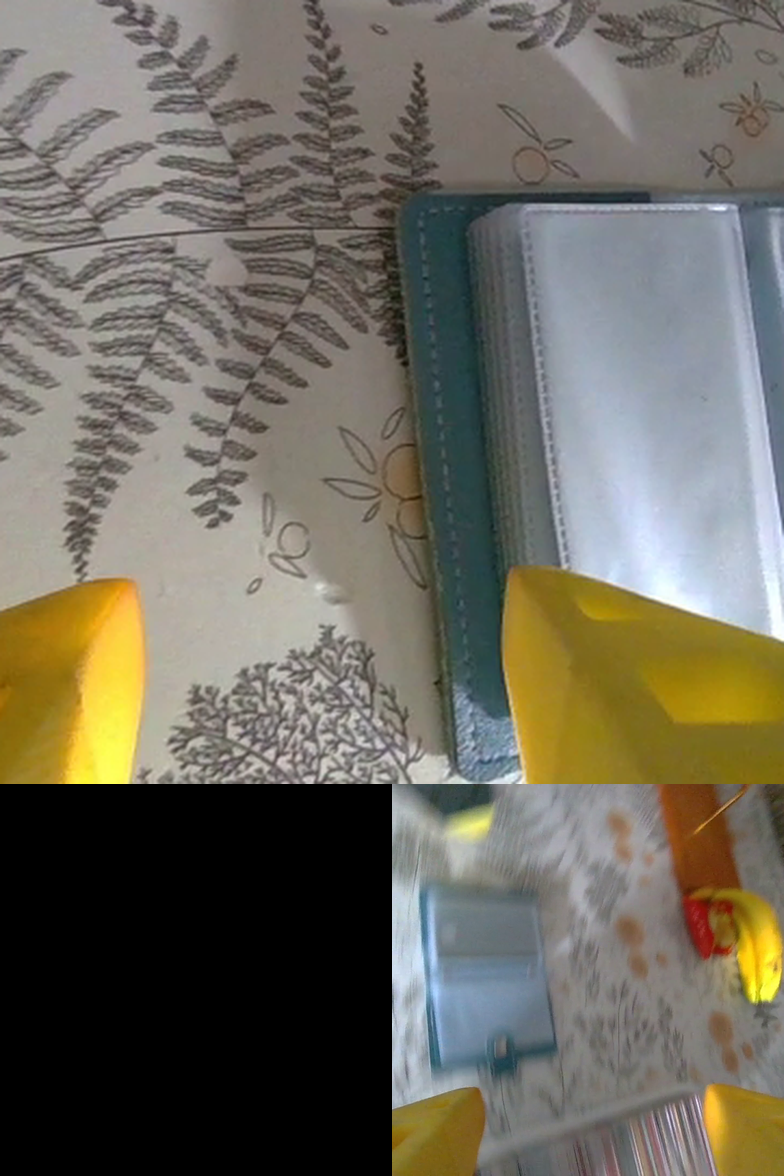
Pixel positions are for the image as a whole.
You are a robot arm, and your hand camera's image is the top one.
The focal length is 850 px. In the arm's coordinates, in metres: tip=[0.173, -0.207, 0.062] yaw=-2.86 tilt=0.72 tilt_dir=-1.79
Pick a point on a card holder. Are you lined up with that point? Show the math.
Card holder: pixel (692, 412)
Going straight down, the gripper lands at: (209, 562)
Offset right in the picture ≈ 0.090 m
Offset up in the picture ≈ 0.024 m
Picture right, in the arm's axes = (cos(yaw), sin(yaw)) = (cos(-2.86), sin(-2.86)) = (-0.961, -0.278)
Picture up, in the arm's axes = (-sin(yaw), cos(yaw)) = (0.278, -0.961)
Move = offset right · picture right + offset up · picture up = 0.090 · (-0.961, -0.278) + 0.024 · (0.278, -0.961) = (-0.080, -0.048) m
Goal = tip + move = (0.173, -0.207) + (-0.080, -0.048) = (0.093, -0.255) m
Distance to move = √((-0.080)² + (-0.048)²) = 0.093 m
Lined up (within 0.02 m)? 0.093 ≥ 0.02, so no
